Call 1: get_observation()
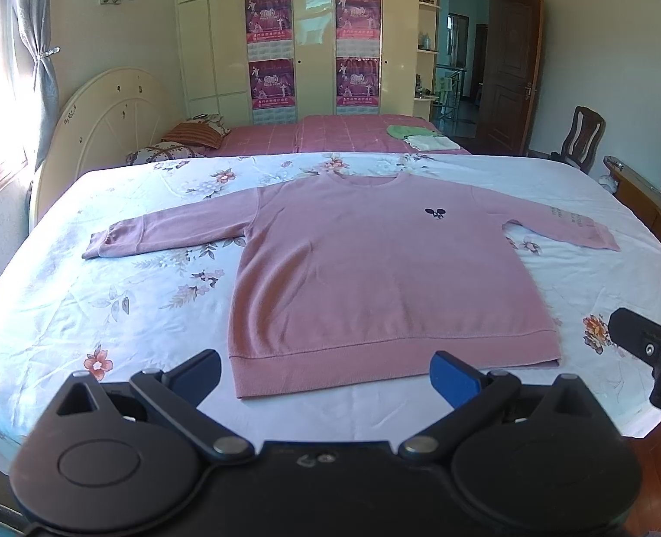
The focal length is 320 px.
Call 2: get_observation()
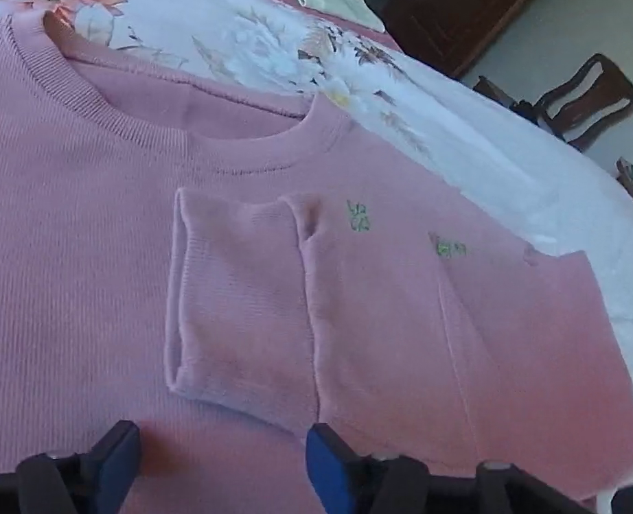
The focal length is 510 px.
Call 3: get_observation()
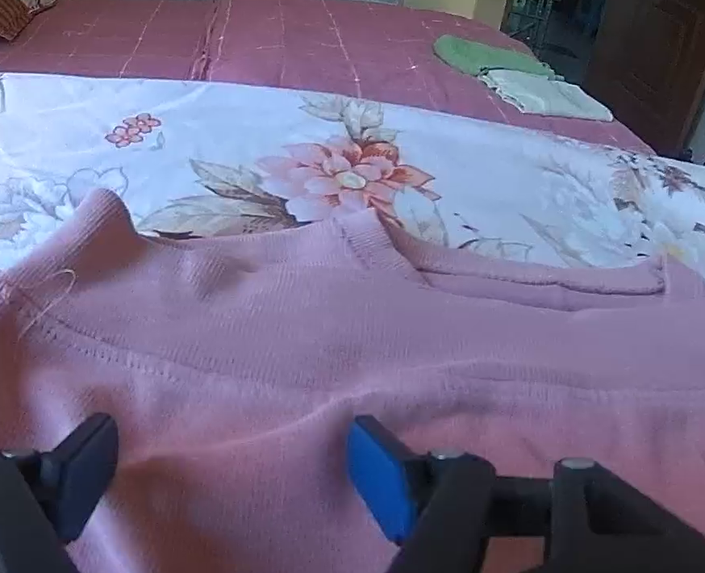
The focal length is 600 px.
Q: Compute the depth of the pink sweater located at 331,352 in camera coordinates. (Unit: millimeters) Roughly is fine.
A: 203 millimetres.
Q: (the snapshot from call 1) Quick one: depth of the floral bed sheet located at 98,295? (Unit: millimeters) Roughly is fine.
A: 394 millimetres.
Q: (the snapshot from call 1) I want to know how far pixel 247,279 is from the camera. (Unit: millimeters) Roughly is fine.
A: 401 millimetres.
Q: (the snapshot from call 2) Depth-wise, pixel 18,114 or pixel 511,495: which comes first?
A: Pixel 511,495.
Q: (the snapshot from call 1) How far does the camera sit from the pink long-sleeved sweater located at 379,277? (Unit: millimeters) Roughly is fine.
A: 418 millimetres.
